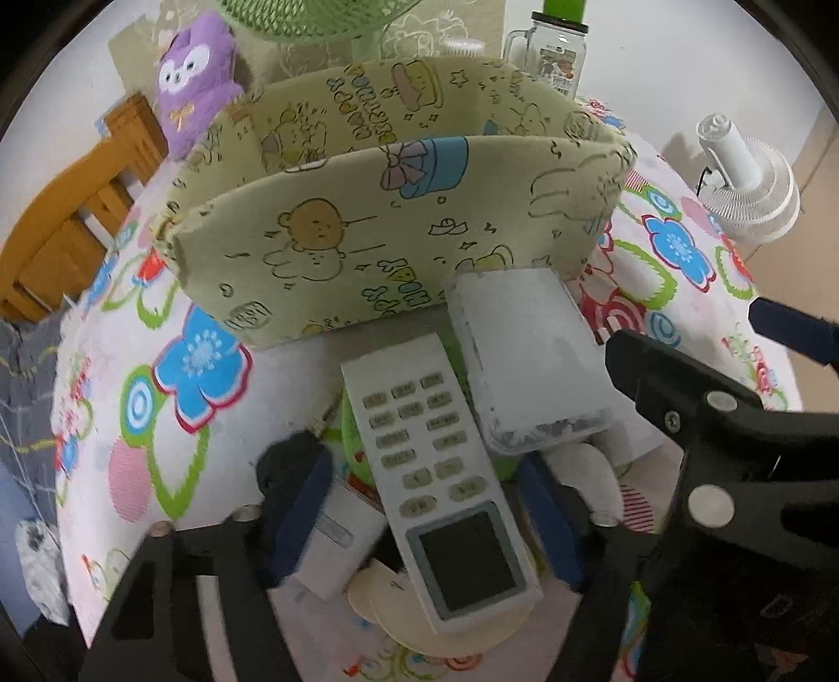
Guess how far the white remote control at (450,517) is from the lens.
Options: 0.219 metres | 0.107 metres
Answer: 0.107 metres
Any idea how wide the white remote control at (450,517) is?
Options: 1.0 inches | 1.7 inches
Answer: 1.7 inches
